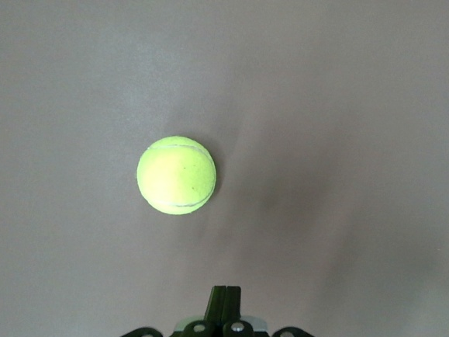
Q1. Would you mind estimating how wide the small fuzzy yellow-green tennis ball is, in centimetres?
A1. ~6.6 cm.

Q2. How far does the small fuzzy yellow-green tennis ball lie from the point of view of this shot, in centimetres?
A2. ~24.3 cm.

